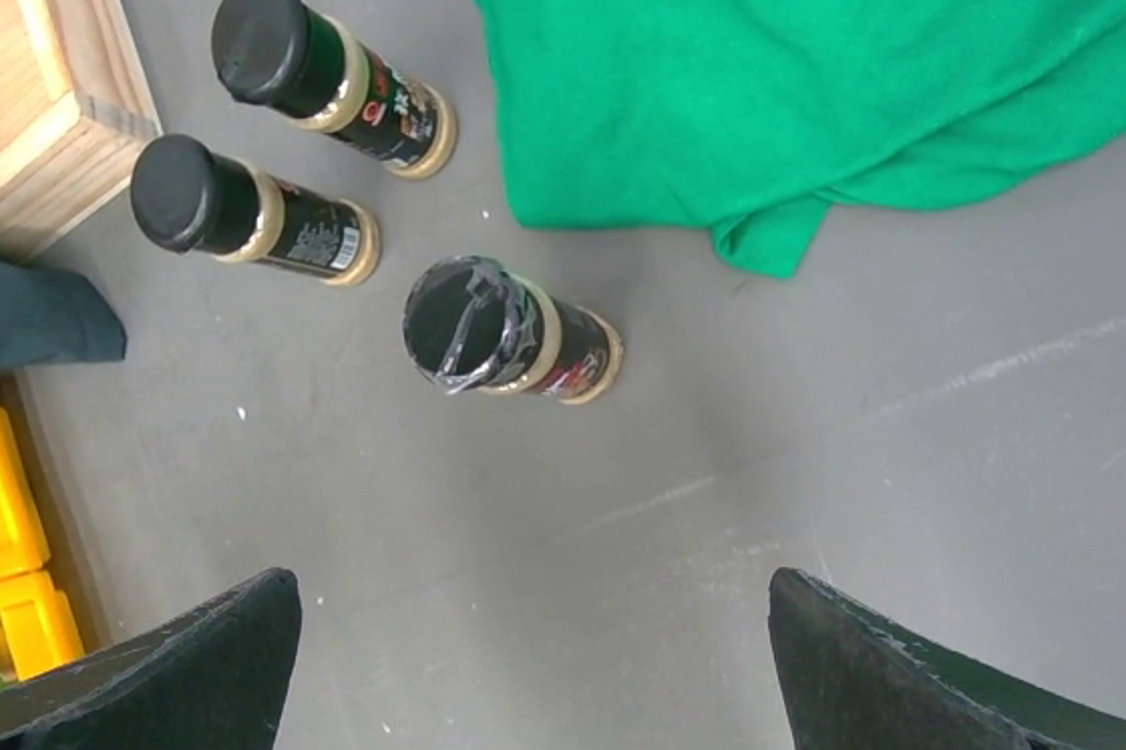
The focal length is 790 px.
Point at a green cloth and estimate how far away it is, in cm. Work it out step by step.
Location: (815, 89)
Endpoints: (499, 132), (1122, 132)
Apparent size = 1122 - 499 = 623 px
Real size ~ 22.4 cm
Depth = focal length * real size / apparent size = 790 * 22.4 / 623 = 28.4 cm
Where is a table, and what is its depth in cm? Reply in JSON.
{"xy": [716, 592], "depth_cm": 32.1}
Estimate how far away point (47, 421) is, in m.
0.47
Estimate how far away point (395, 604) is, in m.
0.38
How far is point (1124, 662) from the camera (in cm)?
26.6
